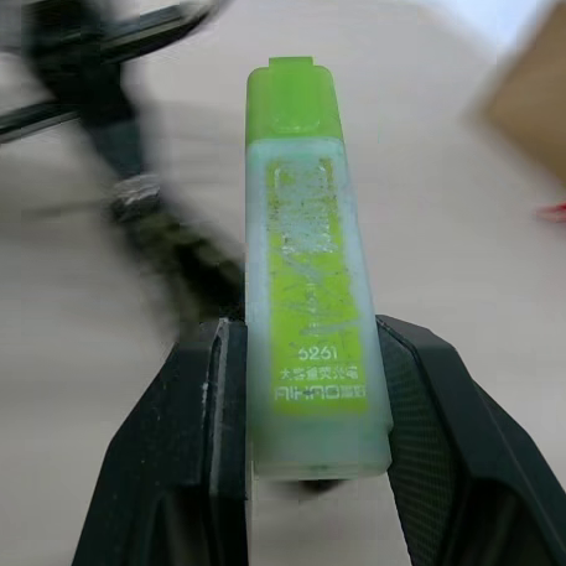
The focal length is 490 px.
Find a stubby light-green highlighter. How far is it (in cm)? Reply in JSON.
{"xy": [321, 421], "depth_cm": 7.7}
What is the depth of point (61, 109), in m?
0.244
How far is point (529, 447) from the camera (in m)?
0.062
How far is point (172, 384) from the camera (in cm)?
7.0
